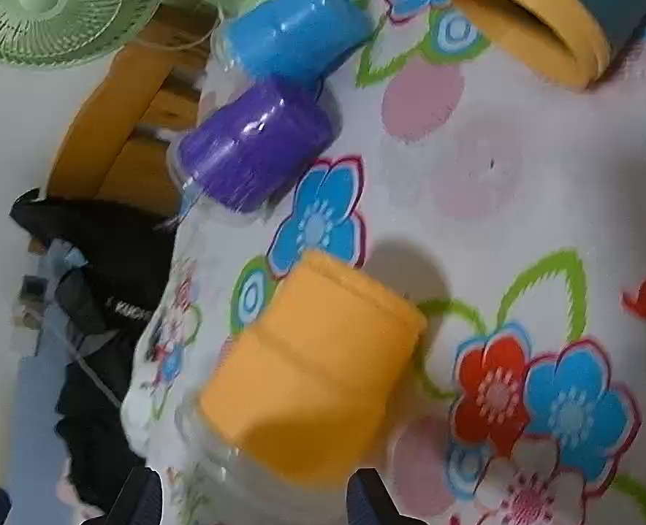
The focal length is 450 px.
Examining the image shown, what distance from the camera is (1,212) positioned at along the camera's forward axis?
3.152 ft

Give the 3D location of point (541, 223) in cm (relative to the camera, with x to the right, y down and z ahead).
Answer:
(7.7, -1.7, 14.5)

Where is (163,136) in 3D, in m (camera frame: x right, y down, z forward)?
(-0.289, -0.249, 0.796)

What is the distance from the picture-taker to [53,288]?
1135mm

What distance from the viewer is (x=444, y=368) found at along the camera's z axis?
0.520 ft

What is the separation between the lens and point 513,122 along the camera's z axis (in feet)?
0.54

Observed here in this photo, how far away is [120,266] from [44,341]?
0.49m

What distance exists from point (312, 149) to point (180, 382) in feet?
0.68

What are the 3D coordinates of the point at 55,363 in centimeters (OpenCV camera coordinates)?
(-76.6, 26.3, 110.5)

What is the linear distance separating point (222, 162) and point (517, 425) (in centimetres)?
19.9

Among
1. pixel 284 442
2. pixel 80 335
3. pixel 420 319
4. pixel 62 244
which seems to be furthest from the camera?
pixel 80 335

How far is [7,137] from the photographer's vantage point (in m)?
0.73

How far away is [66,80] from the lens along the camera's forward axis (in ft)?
2.08

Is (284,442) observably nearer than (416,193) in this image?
Yes

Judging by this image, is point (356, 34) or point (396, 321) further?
point (356, 34)

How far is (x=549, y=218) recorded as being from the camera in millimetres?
143

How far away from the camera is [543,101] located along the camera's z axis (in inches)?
6.12

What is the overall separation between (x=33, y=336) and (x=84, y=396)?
0.965 feet

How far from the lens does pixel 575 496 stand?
4.11 inches

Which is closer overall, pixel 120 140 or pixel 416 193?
pixel 416 193

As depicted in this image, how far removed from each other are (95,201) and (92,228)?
9.2 centimetres

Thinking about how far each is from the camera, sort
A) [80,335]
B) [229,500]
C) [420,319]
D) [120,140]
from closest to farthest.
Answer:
[420,319] → [229,500] → [120,140] → [80,335]

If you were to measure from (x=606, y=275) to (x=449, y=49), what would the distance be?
13.9 centimetres
